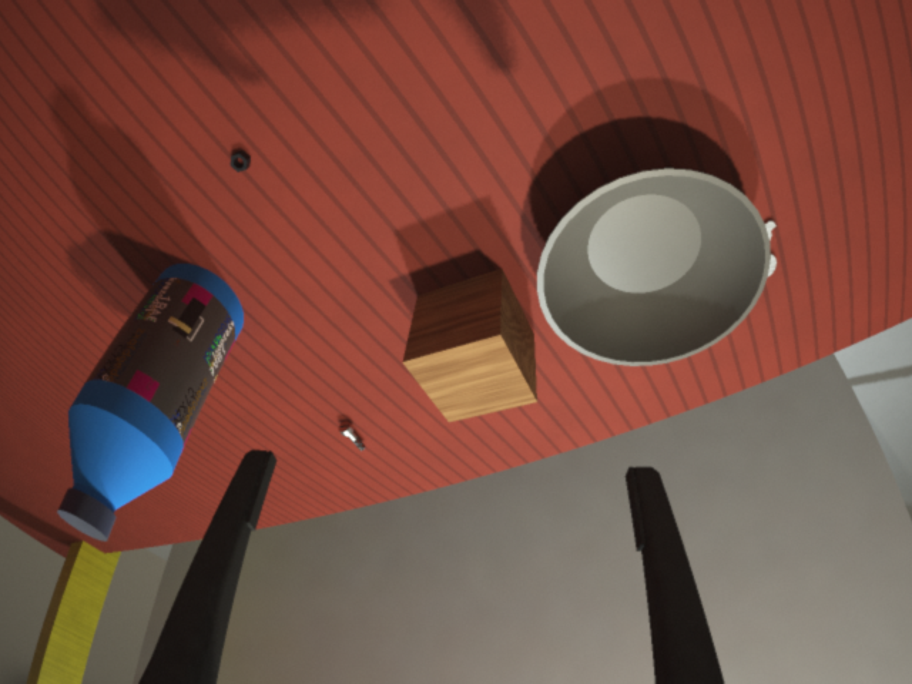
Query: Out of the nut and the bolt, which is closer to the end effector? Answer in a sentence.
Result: Between the nut and the bolt, the end effector is closest to the nut.
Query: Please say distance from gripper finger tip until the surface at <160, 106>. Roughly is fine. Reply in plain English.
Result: Straight-line range from the fingertips to the surface at <160, 106>: 236 millimeters.
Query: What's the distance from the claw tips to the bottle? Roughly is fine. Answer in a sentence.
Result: The bottle lies roughly 186 millimeters from the fingertips.
